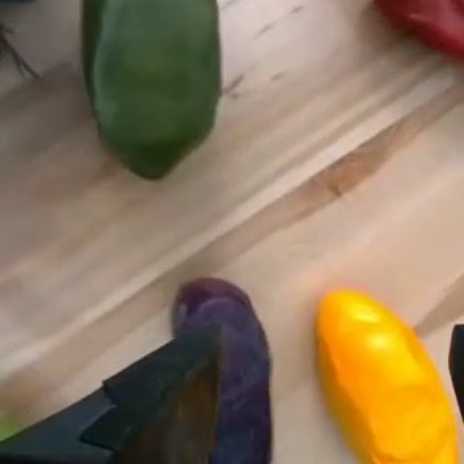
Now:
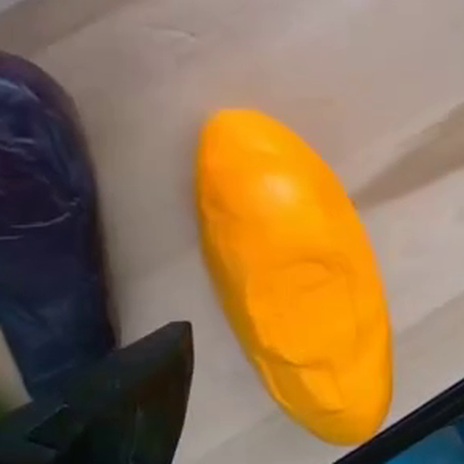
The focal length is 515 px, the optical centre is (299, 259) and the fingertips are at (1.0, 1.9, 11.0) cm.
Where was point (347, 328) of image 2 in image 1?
[433, 433]
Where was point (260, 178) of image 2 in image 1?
[369, 338]
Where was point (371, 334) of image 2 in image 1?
[446, 435]
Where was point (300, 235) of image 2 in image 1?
[399, 375]
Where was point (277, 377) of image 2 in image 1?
out of view
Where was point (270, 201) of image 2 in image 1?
[377, 354]
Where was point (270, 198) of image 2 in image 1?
[377, 352]
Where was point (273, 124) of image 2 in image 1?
[370, 300]
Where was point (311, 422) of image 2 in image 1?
out of view
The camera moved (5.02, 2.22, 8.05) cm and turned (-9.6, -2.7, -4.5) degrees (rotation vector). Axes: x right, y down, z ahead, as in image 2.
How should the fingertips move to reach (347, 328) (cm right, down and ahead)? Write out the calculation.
Same point in image 1: (433, 433)
Lens distortion: small
Corrected for the turn = (433, 433) rotated by (9.6, 2.7, 4.5) degrees = (443, 353)
Disparity in x = 443 - 347 = 96 px
Pixels from centre = 443 - 299 = 144 px
Depth = (focal length · move right - pixels from centre · move ahead) / disparity = (515 · 5.02 - 144 · 8.05) / 96 = (2585.3 - 1159.2) / 96 = 1426.1 / 96 = 14.9 cm
Right of the camera = (x - centre x) · depth / focal length = (347 - 299) · 14.9 / 515 = 1.4 cm
Down from the camera = (y - centre y) · depth / focal length = (328 - 259) · 14.9 / 515 = 2.0 cm
From the fingertips = (right, down, depth) - fingertips = (1.4, 2.0, 14.9) - (1.0, 1.9, 11.0) = (0.4, 0.1, 3.9) cm
Between the fingers? no
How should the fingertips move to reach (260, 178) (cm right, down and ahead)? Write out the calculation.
Same point in image 1: (369, 338)
Lens distortion: small
Corrected for the turn = (369, 338) rotated by (9.6, 2.7, 4.5) degrees = (390, 258)
Disparity in x = 390 - 260 = 130 px
Pixels from centre = 390 - 299 = 91 px
Depth = (focal length · move right - pixels from centre · move ahead) / disparity = (515 · 5.02 - 91 · 8.05) / 130 = (2585.3 - 732.55) / 130 = 1852.75 / 130 = 14.3 cm
Right of the camera = (x - centre x) · depth / focal length = (260 - 299) · 14.3 / 515 = -1.1 cm
Down from the camera = (y - centre y) · depth / focal length = (178 - 259) · 14.3 / 515 = -2.2 cm
From the fingertips = (right, down, depth) - fingertips = (-1.1, -2.2, 14.3) - (1.0, 1.9, 11.0) = (-2.1, -4.1, 3.3) cm
Between the fingers? no
